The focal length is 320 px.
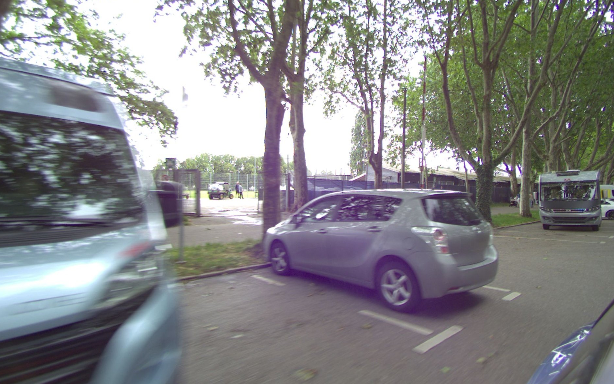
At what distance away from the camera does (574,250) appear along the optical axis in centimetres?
901

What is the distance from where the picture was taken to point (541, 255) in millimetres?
8235

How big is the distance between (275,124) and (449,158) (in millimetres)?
24801

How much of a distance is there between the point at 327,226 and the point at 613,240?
1141 cm

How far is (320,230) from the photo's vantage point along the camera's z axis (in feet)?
18.1

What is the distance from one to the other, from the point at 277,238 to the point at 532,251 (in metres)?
7.17

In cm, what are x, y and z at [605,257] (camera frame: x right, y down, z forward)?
(721, 152, 797)

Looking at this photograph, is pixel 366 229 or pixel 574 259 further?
pixel 574 259

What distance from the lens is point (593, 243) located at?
10.3 metres

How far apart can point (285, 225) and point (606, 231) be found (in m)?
14.7

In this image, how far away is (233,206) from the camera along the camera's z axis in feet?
76.2

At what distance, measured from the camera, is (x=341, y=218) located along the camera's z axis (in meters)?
5.23

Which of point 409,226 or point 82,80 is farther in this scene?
point 409,226

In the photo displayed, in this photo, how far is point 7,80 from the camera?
2287mm

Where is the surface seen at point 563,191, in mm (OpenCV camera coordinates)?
(14004, -9, 17964)

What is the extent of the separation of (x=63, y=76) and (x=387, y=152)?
28.5m

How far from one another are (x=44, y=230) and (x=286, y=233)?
15.8ft

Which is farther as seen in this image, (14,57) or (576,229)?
(576,229)

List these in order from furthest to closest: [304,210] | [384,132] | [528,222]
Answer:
1. [384,132]
2. [528,222]
3. [304,210]

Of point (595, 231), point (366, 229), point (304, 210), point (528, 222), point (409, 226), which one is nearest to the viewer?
point (409, 226)

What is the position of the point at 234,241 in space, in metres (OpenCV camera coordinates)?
(-2.05, 1.34, 9.09)

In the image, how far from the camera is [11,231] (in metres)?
1.57

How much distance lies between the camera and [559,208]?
1521 cm
